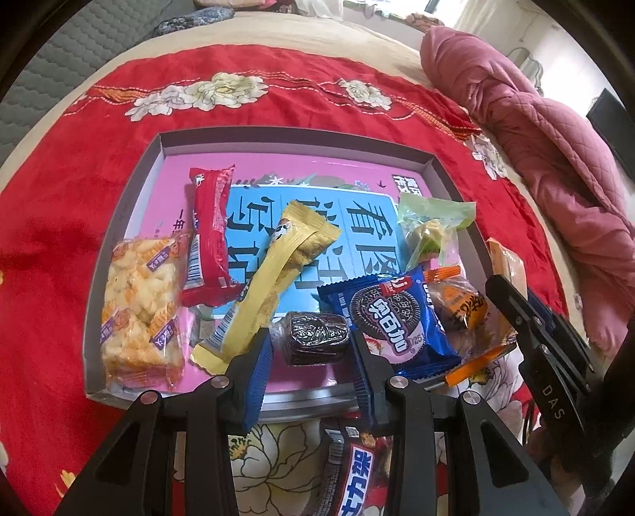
Operator: In this picture, how far from the camera is the red floral cloth at (277, 95) (cm)? A rough figure will do. Don't use digits.
Robot: twenty-six centimetres
Operator: What distance separates the orange-wrapped cake at (464, 313) from the camera (cm)? A rough figure will do. Don't use digits.
Robot: thirteen centimetres
Operator: Report the depth value at the red-and-blue bar at (357, 472). (Unit: cm) A rough figure will do. Don't use digits.
Robot: ten centimetres
Operator: What is the direct line distance between the long gold sachet at (274, 273) and the green-wrapped sweet at (432, 230) (cm)? A rough figure will do. Don't use digits.
Robot: thirteen centimetres
Operator: Say whether the puffed-rice pack at (139, 305) sits closer to the lens than the shallow grey box at (444, 174) does.
Robot: yes
Operator: Where along the depth axis is the blue Oreo pack at (392, 317), counting from the camera (cm)? A rough figure will do. Don't use digits.
Robot: thirteen centimetres
